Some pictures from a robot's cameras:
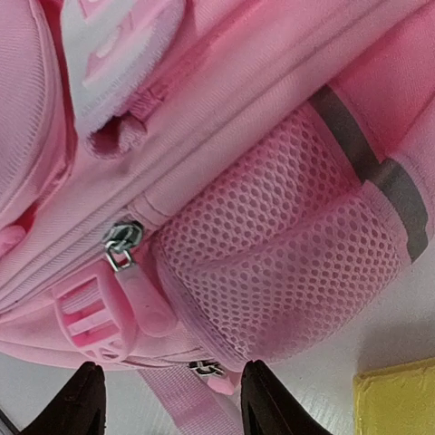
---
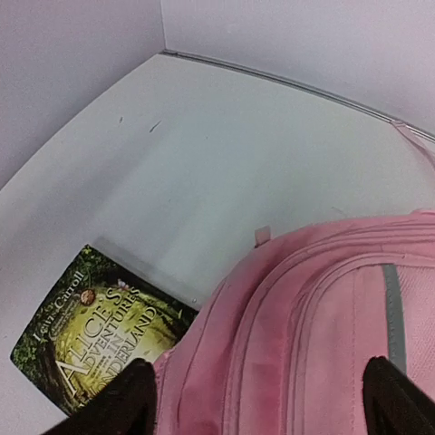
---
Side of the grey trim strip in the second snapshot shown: right.
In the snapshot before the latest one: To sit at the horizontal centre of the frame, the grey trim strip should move left.
